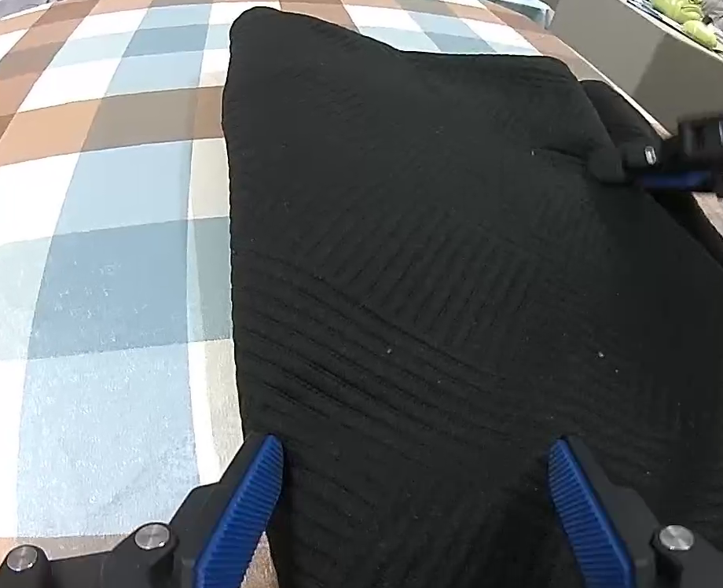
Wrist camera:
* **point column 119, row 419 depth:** 0.14 m
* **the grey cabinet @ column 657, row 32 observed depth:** 0.58 m
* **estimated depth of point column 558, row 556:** 0.11 m
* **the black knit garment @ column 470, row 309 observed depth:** 0.17 m
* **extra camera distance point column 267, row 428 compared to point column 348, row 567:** 0.02 m
